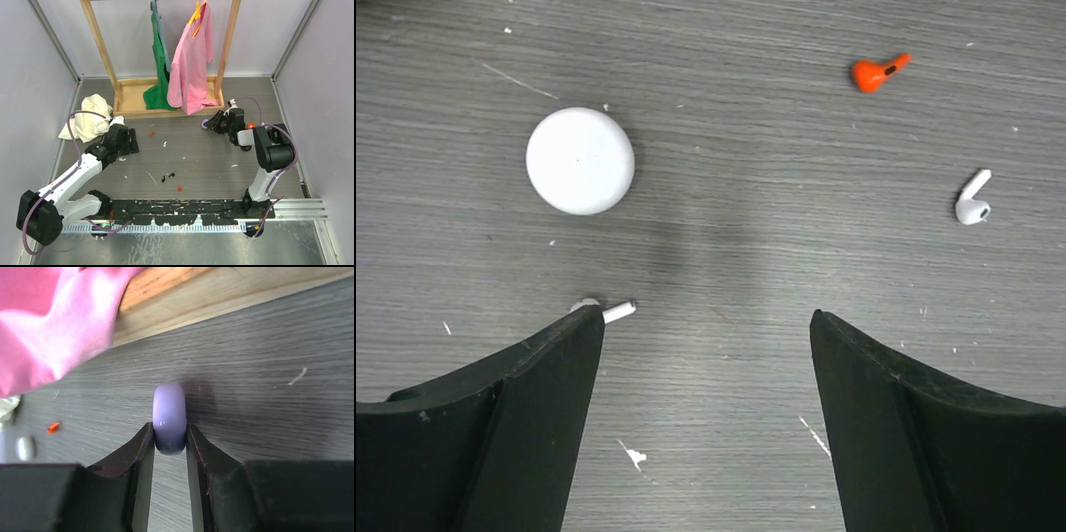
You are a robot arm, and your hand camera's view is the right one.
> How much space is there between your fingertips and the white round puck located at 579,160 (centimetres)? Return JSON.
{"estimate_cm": 10.0}
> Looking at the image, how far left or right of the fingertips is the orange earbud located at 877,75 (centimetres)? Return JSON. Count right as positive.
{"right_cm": 8.5}
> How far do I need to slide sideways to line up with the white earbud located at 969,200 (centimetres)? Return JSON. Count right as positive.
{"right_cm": 14.3}
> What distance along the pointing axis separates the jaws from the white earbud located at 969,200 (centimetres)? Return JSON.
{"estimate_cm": 9.8}
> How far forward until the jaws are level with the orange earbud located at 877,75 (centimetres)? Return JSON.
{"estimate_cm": 12.9}
